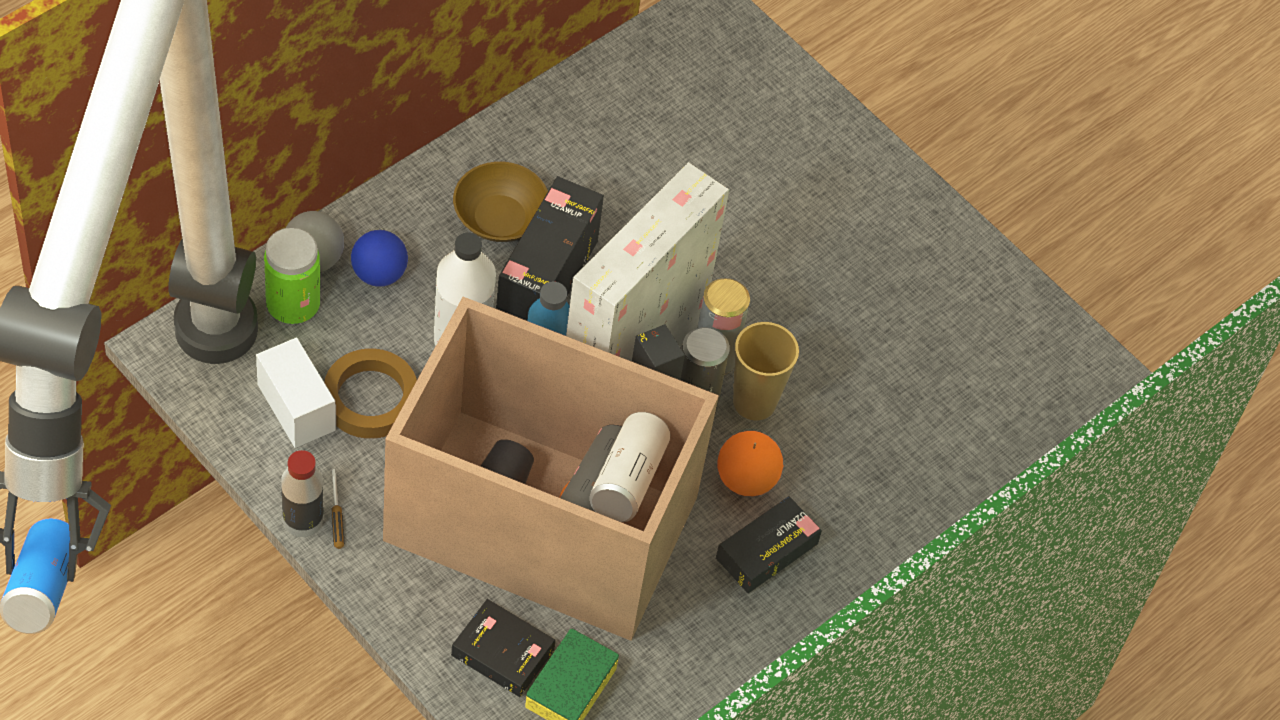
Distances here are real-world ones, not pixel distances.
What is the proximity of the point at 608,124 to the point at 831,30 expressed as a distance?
114.6cm

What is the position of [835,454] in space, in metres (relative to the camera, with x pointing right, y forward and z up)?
(0.226, 3.231, -0.109)

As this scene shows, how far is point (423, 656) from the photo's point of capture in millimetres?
3044

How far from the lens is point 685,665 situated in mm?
3066

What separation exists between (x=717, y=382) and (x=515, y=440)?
9.53 inches

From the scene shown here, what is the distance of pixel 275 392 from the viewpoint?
10.325 feet

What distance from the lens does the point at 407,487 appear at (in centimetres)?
299.7

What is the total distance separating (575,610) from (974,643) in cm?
45.3

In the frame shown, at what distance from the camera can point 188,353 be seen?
321.7 cm

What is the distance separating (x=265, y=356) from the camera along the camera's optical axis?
10.357 feet

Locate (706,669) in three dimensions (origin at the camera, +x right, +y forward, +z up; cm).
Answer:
(7.3, 306.6, -34.0)

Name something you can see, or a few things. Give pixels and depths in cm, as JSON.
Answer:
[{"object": "can", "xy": [630, 467], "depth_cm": 296.8}]

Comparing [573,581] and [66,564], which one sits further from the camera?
[573,581]

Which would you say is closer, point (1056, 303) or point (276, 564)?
point (1056, 303)

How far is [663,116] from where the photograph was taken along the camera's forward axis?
347.6cm

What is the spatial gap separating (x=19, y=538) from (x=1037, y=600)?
1.49 m

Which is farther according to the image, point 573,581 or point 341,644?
point 341,644

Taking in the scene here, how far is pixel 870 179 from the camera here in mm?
3452
